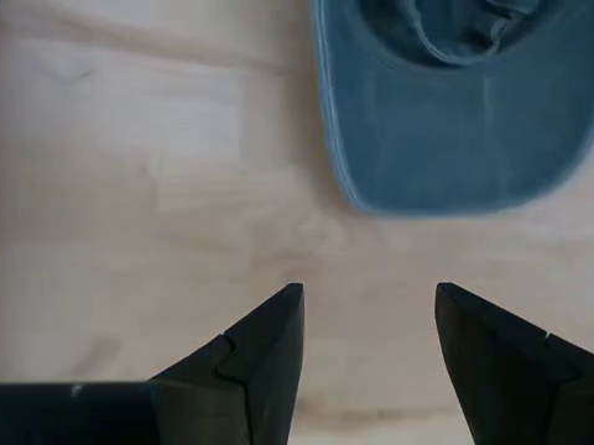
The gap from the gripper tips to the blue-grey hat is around 154 millimeters.
